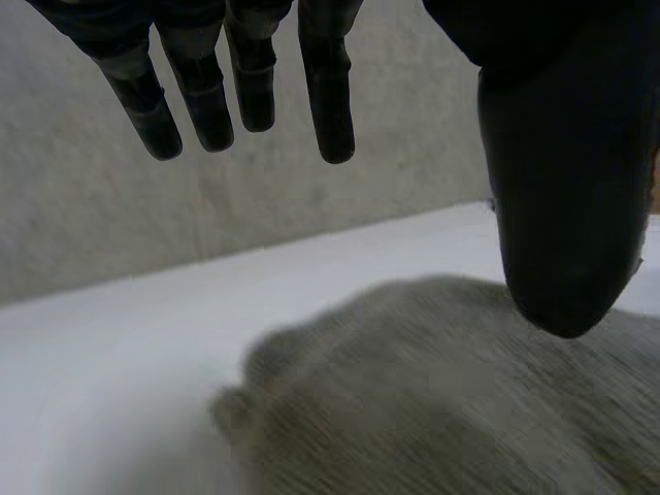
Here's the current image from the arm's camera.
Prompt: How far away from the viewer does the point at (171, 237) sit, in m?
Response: 0.609 m

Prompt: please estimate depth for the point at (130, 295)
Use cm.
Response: 52.7 cm

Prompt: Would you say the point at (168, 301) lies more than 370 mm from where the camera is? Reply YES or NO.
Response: YES

